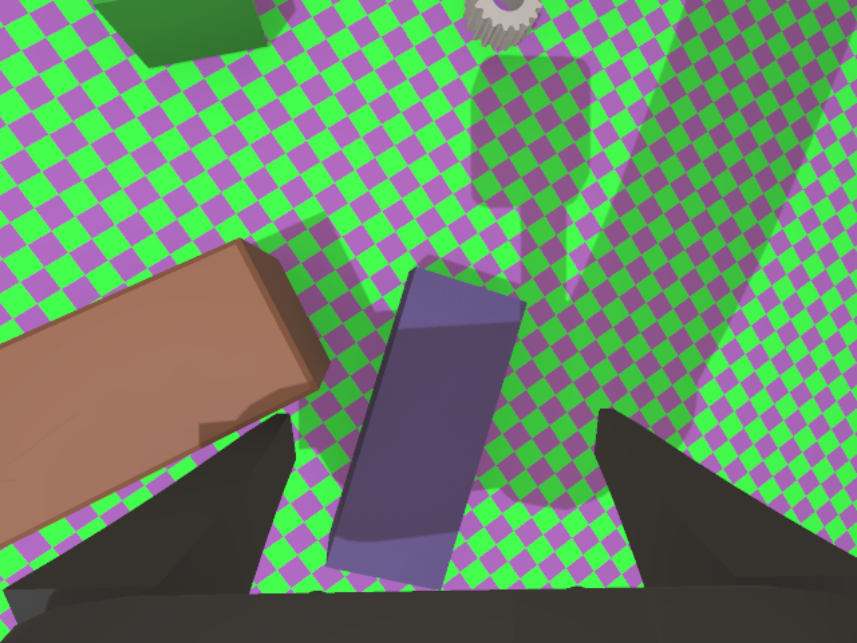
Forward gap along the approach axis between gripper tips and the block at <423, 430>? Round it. Approximately 3 cm.
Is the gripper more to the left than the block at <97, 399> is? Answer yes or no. no
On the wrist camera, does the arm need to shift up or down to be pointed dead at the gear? Up in the wrist-cam view.
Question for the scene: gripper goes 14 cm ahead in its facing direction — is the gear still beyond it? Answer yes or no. no
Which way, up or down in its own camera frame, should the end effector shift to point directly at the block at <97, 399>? In the picture, up.
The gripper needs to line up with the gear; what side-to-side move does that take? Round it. Estimate: 2 cm to the right.
